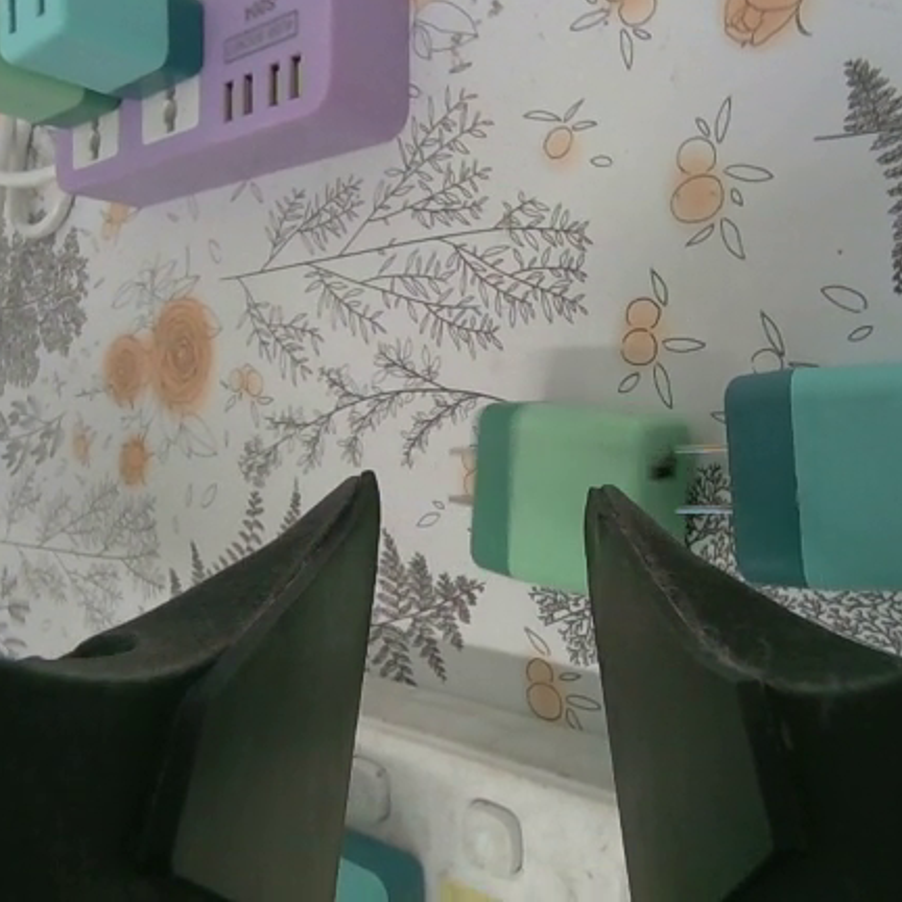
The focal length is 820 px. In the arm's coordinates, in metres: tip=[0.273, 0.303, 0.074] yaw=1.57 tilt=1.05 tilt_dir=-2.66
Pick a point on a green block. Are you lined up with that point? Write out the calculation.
Green block: at (543, 454)
Where the gripper would land if lowered vertically: (649, 479)
Offset right in the picture ≈ -0.012 m
Offset up in the picture ≈ 0.007 m
Picture right, in the arm's axes = (cos(yaw), sin(yaw)) = (cos(1.57), sin(1.57)) = (0.001, 1.000)
Picture up, in the arm's axes = (-sin(yaw), cos(yaw)) = (-1.000, 0.001)
Move = offset right * picture right + offset up * picture up = -0.012 * (0.001, 1.000) + 0.007 * (-1.000, 0.001) = (-0.007, -0.012) m
Goal = tip + move = (0.273, 0.303) + (-0.007, -0.012) = (0.266, 0.291) m
Distance to move = sqrt((-0.007)^2 + (-0.012)^2) = 0.014 m
Lined up (within 0.02 m)? 0.014 < 0.02, so yes
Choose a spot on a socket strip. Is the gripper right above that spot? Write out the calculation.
Socket strip: at (303, 82)
Where the gripper would land if lowered vertically: (649, 479)
Offset right in the picture ≈ -0.088 m
Offset up in the picture ≈ 0.108 m
Picture right, in the arm's axes = (cos(yaw), sin(yaw)) = (cos(1.57), sin(1.57)) = (0.001, 1.000)
Picture up, in the arm's axes = (-sin(yaw), cos(yaw)) = (-1.000, 0.001)
Move = offset right * picture right + offset up * picture up = -0.088 * (0.001, 1.000) + 0.108 * (-1.000, 0.001) = (-0.108, -0.088) m
Goal = tip + move = (0.273, 0.303) + (-0.108, -0.088) = (0.165, 0.215) m
Distance to move = sqrt((-0.108)^2 + (-0.088)^2) = 0.139 m
Lined up (within 0.02 m)? 0.139 >= 0.02, so no
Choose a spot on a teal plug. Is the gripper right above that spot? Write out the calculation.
Teal plug: at (95, 24)
Where the gripper would land if lowered vertically: (649, 479)
Offset right in the picture ≈ -0.135 m
Offset up in the picture ≈ 0.125 m
Picture right, in the arm's axes = (cos(yaw), sin(yaw)) = (cos(1.57), sin(1.57)) = (0.001, 1.000)
Picture up, in the arm's axes = (-sin(yaw), cos(yaw)) = (-1.000, 0.001)
Move = offset right * picture right + offset up * picture up = -0.135 * (0.001, 1.000) + 0.125 * (-1.000, 0.001) = (-0.125, -0.135) m
Goal = tip + move = (0.273, 0.303) + (-0.125, -0.135) = (0.148, 0.168) m
Distance to move = sqrt((-0.125)^2 + (-0.135)^2) = 0.184 m
Lined up (within 0.02 m)? 0.184 >= 0.02, so no
